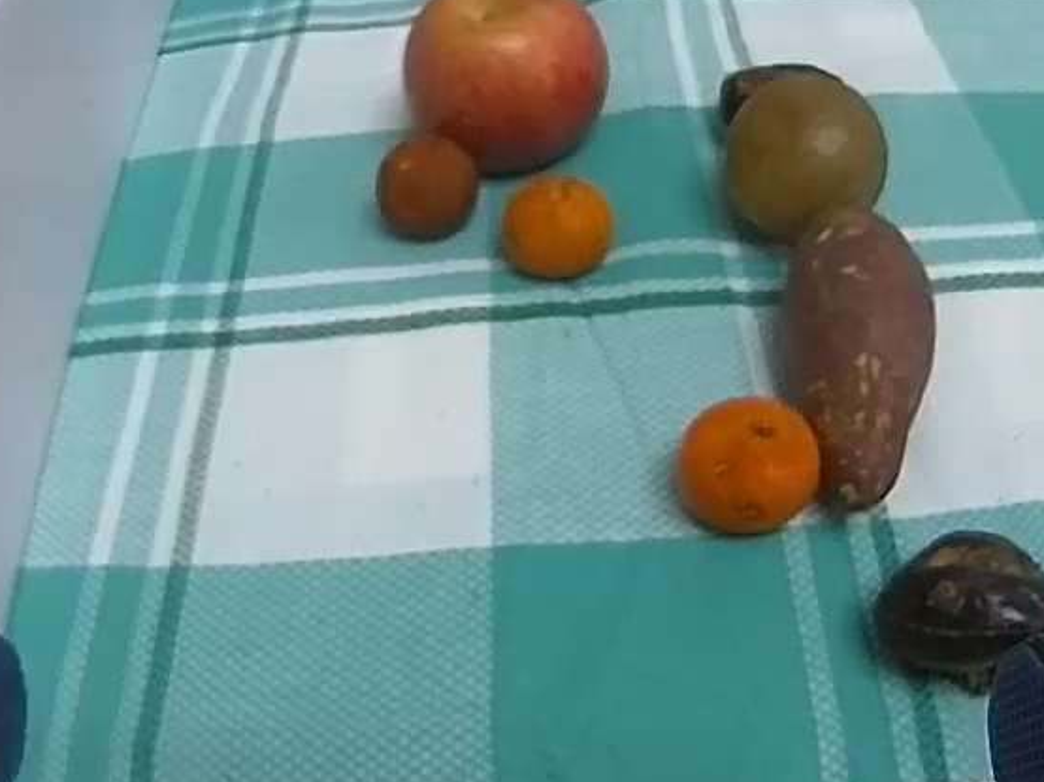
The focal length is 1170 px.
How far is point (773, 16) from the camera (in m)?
0.433
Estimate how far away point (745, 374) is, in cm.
30.3
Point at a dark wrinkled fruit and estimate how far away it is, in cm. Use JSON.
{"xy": [971, 603], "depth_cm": 21.6}
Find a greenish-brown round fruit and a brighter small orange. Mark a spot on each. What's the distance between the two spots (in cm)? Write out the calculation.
Greenish-brown round fruit: at (805, 155), depth ≈ 31.0 cm
Brighter small orange: at (556, 227), depth ≈ 32.6 cm
Gap across the image ≈ 7.0 cm
Depth gap = 32.6 − 31.0 = 1.6 cm
Distance = √(gap across the image² + depth gap²) = √(7.0² + 1.6²) = 7.2 cm
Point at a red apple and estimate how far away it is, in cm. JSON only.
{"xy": [504, 66], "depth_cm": 34.8}
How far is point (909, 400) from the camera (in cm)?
26.2
